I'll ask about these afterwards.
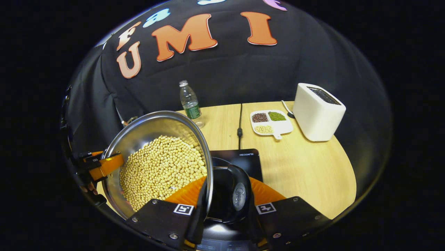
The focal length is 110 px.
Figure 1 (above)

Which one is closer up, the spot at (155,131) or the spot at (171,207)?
spot at (171,207)
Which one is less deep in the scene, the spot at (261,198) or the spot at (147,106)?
spot at (261,198)
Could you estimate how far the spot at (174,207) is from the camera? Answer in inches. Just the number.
2.5
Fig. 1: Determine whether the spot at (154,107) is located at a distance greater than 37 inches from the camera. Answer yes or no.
no
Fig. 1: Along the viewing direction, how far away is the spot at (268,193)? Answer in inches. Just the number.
3.3
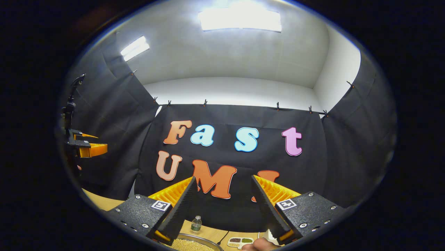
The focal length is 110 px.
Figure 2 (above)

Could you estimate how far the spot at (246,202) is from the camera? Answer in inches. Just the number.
25.0
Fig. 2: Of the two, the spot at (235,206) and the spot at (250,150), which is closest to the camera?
spot at (235,206)
